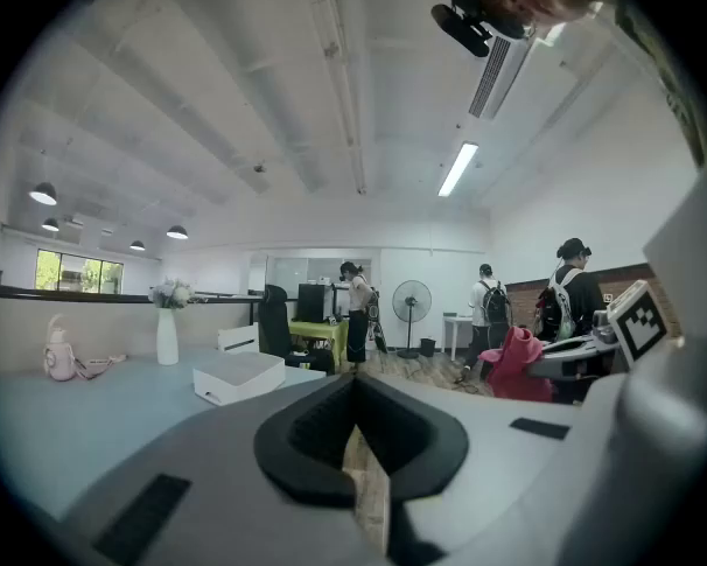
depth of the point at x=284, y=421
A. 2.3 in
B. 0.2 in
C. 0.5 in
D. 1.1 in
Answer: A.
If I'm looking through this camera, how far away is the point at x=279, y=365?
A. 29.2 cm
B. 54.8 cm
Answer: B.
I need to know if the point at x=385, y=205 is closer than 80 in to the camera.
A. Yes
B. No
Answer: B.
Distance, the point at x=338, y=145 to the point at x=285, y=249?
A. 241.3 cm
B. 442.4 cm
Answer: A.
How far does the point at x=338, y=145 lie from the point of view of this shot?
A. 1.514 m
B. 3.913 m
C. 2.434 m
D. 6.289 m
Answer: C.
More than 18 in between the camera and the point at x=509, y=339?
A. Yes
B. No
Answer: B.
